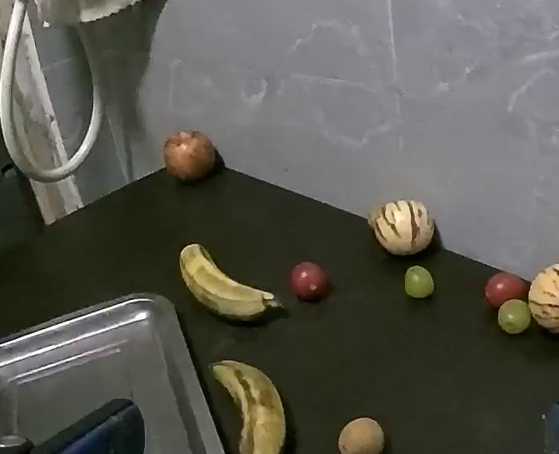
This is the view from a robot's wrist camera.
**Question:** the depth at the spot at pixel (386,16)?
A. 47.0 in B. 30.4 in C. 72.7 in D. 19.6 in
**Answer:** D. 19.6 in

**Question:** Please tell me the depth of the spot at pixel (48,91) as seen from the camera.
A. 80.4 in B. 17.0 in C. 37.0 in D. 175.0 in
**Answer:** C. 37.0 in

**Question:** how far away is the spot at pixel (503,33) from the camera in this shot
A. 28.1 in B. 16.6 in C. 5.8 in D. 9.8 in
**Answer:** B. 16.6 in

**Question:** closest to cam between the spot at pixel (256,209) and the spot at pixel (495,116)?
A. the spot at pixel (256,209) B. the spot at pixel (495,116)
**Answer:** B. the spot at pixel (495,116)

